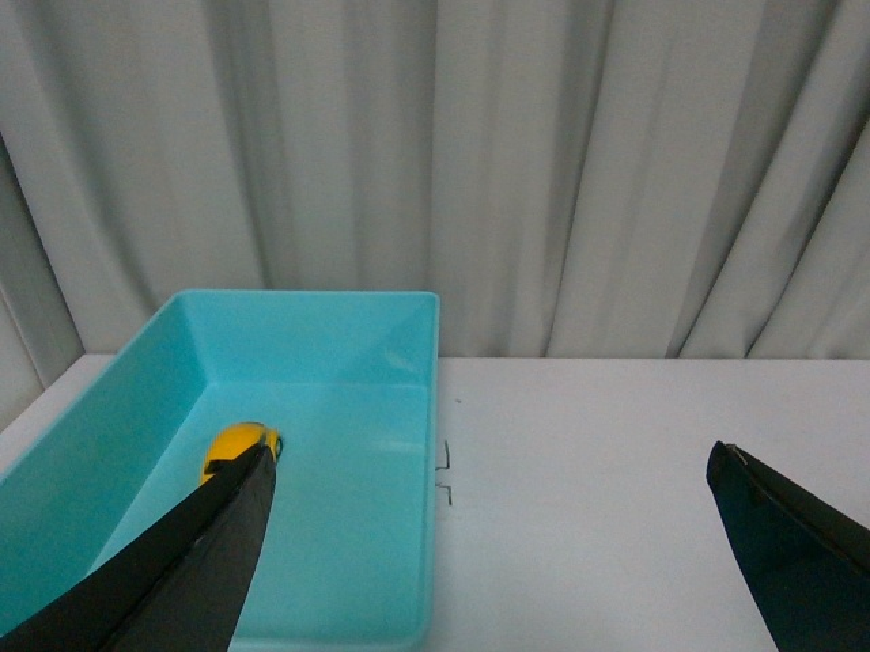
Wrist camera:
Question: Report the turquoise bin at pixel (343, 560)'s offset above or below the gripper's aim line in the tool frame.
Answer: down by 24.7 cm

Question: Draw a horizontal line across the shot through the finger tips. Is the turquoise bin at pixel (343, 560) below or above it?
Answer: below

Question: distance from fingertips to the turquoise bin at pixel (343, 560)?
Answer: 30.5 cm

